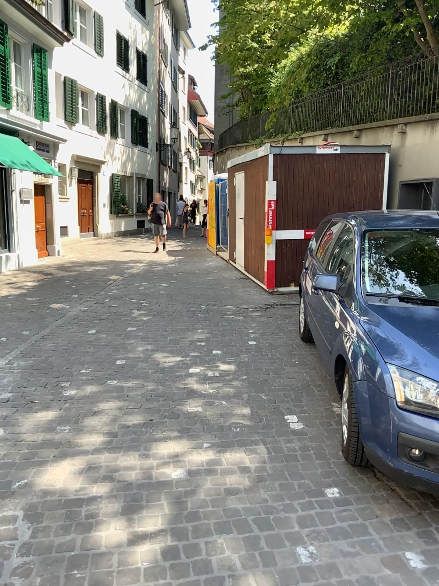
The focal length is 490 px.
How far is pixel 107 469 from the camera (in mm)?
2848

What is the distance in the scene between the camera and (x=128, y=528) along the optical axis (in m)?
2.33

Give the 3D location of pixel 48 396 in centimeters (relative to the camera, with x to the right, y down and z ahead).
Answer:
(-141, 86, 399)

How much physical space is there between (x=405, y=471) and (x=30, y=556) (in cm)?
177

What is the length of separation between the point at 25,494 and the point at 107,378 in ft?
5.96

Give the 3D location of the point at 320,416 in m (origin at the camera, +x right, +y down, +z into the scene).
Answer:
(0.73, 0.91, 3.56)

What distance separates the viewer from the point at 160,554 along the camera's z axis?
2.17 m

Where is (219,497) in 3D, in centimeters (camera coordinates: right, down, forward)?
(0, 109, 258)

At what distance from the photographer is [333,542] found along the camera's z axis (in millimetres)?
2254

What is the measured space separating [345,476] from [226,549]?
90 cm

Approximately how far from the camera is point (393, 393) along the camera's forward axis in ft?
7.76

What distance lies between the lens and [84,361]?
486 centimetres

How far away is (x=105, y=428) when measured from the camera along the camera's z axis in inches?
134

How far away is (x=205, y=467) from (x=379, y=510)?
983mm

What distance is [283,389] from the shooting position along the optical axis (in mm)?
4090

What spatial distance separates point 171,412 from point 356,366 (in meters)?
1.63

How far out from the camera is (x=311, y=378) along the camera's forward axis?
4355 mm
